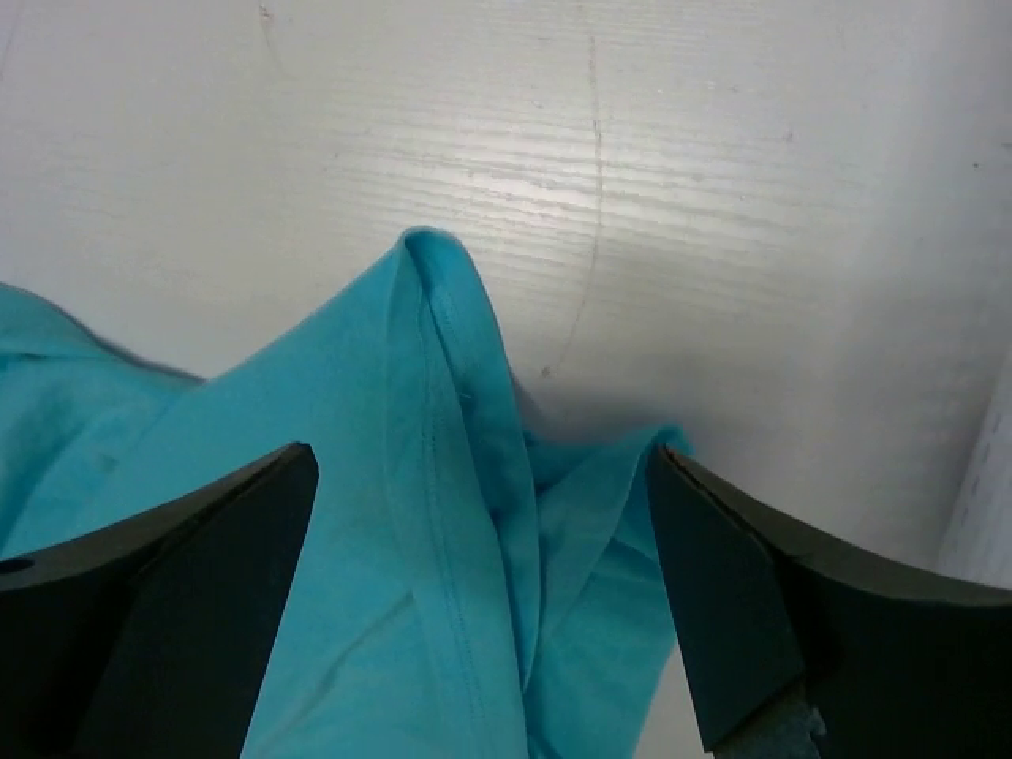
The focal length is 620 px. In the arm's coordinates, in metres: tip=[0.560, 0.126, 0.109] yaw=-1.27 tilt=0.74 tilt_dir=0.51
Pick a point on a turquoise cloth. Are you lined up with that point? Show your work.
Turquoise cloth: pixel (476, 612)
Where the gripper would land if lowered vertically: (534, 395)
Error right in the picture: about -0.020 m
Error up in the picture: about -0.084 m
Picture right, in the arm's axes = (cos(yaw), sin(yaw)) = (cos(-1.27), sin(-1.27)) = (0.296, -0.955)
Picture up, in the arm's axes = (-sin(yaw), cos(yaw)) = (0.955, 0.296)
Move = error right * picture right + error up * picture up = -0.020 * (0.296, -0.955) + (-0.084) * (0.955, 0.296) = (-0.086, -0.006) m
Goal = tip + move = (0.560, 0.126) + (-0.086, -0.006) = (0.474, 0.120) m
Length of the move = sqrt((-0.086)^2 + (-0.006)^2) = 0.086 m
Lined up (within 0.02 m)? 0.086 >= 0.02, so no
